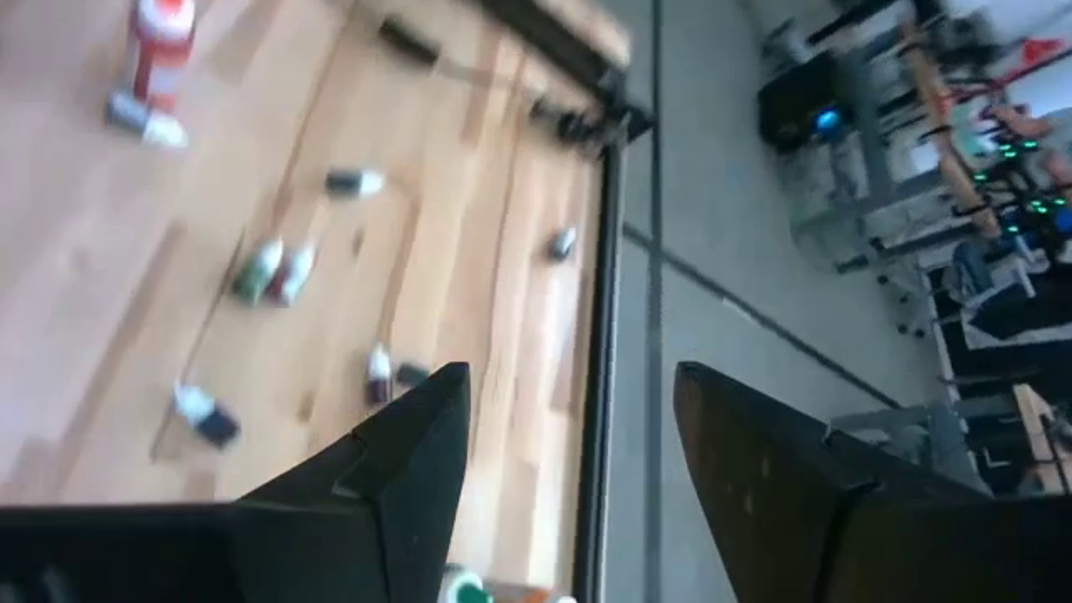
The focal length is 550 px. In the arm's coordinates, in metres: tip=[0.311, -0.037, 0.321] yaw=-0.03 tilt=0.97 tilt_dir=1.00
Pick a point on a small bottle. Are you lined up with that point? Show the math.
Small bottle: pixel (158, 44)
Where the gripper would land if lowered vertically: (239, 497)
Gap right in the image ≈ -0.116 m
Gap up in the image ≈ 0.252 m
Image right, in the arm's axes = (cos(yaw), sin(yaw)) = (cos(-0.03), sin(-0.03)) = (1.000, -0.030)
Image up, in the arm's axes = (-sin(yaw), cos(yaw)) = (0.030, 1.000)
Move = gap right · image right + gap up · image up = -0.116 · (1.000, -0.030) + 0.252 · (0.030, 1.000) = (-0.108, 0.255) m
Target = tip + move = (0.311, -0.037) + (-0.108, 0.255) = (0.203, 0.218) m
Distance to move = √((-0.108)² + 0.255²) = 0.277 m
Lined up (within 0.02 m)? 0.277 ≥ 0.02, so no
